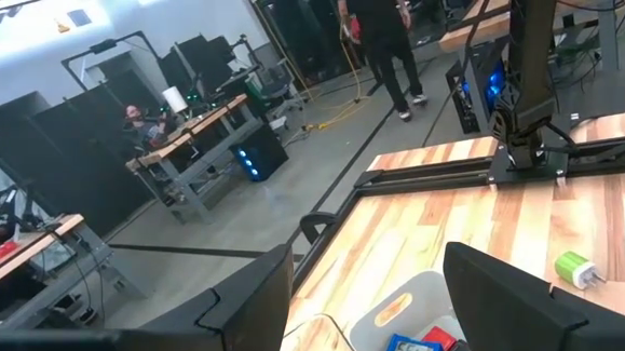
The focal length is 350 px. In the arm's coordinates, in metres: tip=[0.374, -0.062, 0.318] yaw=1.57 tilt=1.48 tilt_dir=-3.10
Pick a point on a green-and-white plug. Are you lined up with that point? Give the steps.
Green-and-white plug: at (578, 269)
Where the gripper would land, going straight down: below the picture
Gap right in the picture ≈ 0.174 m
Gap up in the picture ≈ 0.252 m
Picture right, in the arm's axes = (cos(yaw), sin(yaw)) = (cos(1.57), sin(1.57)) = (0.001, 1.000)
Picture up, in the arm's axes = (-sin(yaw), cos(yaw)) = (-1.000, 0.001)
Move = gap right * picture right + gap up * picture up = 0.174 * (0.001, 1.000) + 0.252 * (-1.000, 0.001) = (-0.252, 0.174) m
New position = tip + move = (0.374, -0.062) + (-0.252, 0.174) = (0.122, 0.112) m
Distance to move = sqrt((-0.252)^2 + 0.174^2) = 0.306 m
Lined up (within 0.02 m)? 0.306 >= 0.02, so no
